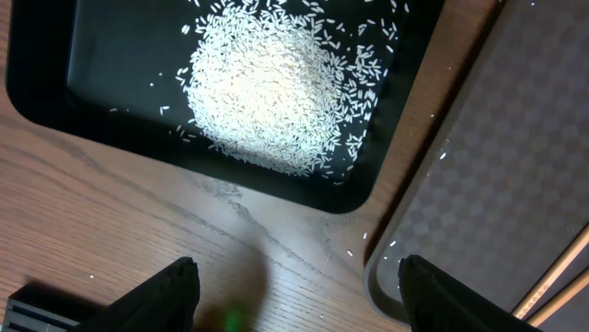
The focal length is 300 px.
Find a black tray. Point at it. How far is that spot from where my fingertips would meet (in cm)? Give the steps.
Where the fingertips would meet: at (293, 272), depth ~ 9.5 cm
Black tray: at (92, 83), depth ~ 24.4 cm
Forward = object depth - fingertip depth = 24.4 - 9.5 = 14.9 cm
Right of the fingertips ~ -16.8 cm
Down from the fingertips ~ -10.2 cm
Distance = sqrt(forward**2 + right**2 + down**2) = sqrt(14.9**2 + (-16.8)**2 + (-10.2)**2) = 24.7 cm
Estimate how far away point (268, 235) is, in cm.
27.6
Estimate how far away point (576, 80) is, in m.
0.234
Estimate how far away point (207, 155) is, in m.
0.252
